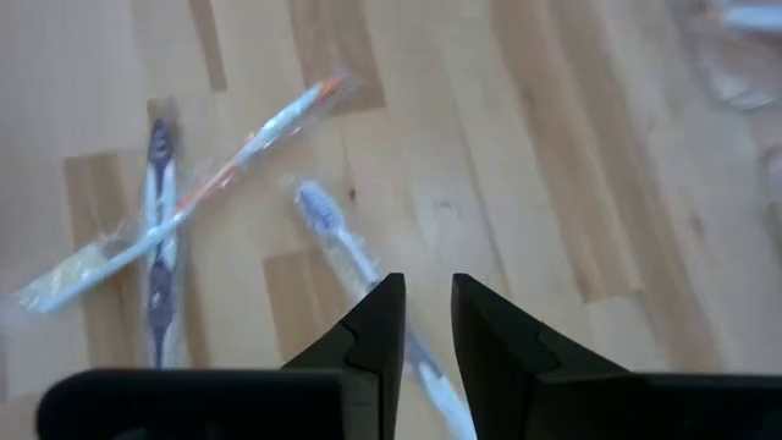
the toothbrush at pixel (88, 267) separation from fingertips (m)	0.164
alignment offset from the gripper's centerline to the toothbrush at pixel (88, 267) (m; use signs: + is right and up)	(-0.148, -0.026)
